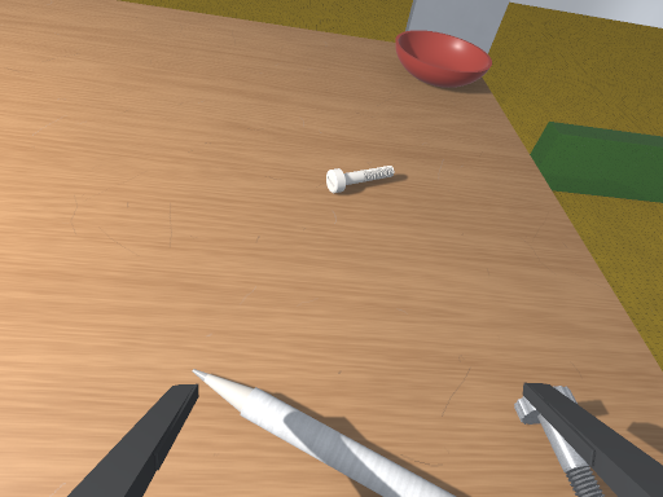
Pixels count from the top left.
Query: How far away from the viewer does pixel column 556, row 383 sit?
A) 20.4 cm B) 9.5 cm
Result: A)
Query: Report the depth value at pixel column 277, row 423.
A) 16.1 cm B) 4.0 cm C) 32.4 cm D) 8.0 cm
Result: A)
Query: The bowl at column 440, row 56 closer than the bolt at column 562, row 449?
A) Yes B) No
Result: B)
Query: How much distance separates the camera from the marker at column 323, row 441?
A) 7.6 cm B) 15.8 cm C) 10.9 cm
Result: B)
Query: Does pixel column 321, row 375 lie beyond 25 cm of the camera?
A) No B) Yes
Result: A)
